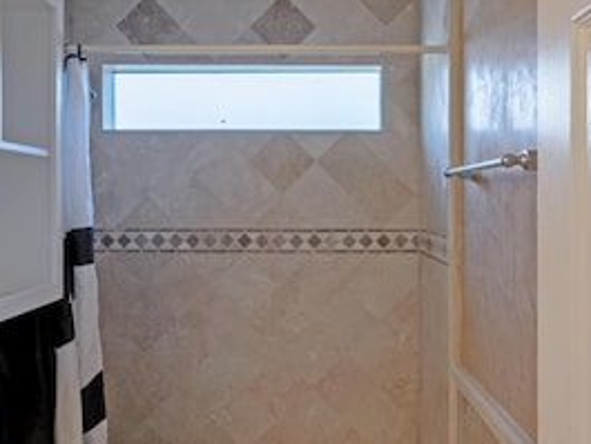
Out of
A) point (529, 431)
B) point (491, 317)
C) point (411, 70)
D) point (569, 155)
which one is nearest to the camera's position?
point (569, 155)

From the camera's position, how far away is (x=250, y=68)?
3.31 meters

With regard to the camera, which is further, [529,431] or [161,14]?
[161,14]

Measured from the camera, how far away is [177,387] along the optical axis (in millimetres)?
3291

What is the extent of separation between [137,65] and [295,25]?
0.70m

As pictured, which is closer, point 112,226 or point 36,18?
point 36,18

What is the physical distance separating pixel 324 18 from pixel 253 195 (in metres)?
0.80

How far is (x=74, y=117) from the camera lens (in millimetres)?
2579

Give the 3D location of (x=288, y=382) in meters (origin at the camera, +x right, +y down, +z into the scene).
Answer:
(-0.03, 0.67, 3.28)

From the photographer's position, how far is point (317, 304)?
129 inches

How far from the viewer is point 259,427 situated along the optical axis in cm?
329

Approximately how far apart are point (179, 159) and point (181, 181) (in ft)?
0.31

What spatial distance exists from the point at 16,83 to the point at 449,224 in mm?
1384

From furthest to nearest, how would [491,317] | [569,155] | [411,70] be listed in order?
[411,70]
[491,317]
[569,155]

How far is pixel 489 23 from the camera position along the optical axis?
6.55ft

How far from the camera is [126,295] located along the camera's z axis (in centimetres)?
329

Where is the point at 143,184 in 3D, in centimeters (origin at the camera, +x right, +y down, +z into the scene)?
(-64, -16, 329)

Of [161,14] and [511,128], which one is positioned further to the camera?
[161,14]

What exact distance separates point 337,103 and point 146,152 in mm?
845

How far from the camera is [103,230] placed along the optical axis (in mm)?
3301

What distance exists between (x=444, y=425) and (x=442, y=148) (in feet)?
3.05

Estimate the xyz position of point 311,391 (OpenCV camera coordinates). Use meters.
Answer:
(0.07, 0.71, 3.28)

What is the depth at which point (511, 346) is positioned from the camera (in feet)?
5.79
